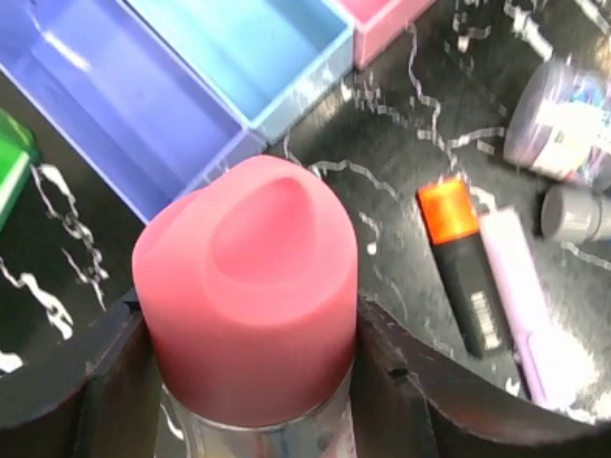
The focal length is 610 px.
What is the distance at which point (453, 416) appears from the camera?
0.071 metres

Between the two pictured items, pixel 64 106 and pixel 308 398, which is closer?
pixel 308 398

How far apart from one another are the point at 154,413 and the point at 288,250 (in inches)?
1.64

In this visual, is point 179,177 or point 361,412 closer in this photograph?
point 361,412

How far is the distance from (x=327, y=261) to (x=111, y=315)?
4.2 centimetres

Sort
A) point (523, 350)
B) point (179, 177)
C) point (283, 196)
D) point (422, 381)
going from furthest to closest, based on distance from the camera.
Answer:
point (179, 177)
point (523, 350)
point (283, 196)
point (422, 381)

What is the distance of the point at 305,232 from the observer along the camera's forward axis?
0.361ft

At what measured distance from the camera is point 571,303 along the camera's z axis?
0.366 m

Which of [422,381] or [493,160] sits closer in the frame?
[422,381]

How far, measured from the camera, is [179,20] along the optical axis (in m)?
0.382

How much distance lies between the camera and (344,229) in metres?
0.114

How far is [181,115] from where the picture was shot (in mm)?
380

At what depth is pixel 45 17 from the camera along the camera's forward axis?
0.373 m

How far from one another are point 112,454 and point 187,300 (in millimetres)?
29

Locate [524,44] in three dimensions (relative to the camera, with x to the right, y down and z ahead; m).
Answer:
(0.132, -0.112, 0.371)

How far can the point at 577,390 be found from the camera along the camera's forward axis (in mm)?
365

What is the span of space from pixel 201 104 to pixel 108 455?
1.052 feet

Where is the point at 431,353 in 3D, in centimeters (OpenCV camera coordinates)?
(2.0, 2.0, 10.0)

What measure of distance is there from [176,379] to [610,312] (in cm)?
32.0

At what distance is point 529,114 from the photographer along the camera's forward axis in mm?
328

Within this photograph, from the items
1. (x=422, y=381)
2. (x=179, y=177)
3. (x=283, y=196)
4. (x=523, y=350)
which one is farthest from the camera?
(x=179, y=177)

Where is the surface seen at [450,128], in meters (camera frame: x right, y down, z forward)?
(0.087, -0.061, 0.373)

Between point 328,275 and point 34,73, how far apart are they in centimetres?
34.7
